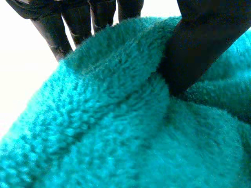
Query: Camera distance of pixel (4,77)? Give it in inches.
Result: 17.7
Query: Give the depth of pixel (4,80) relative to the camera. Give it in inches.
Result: 17.7
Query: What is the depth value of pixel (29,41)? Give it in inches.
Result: 17.8
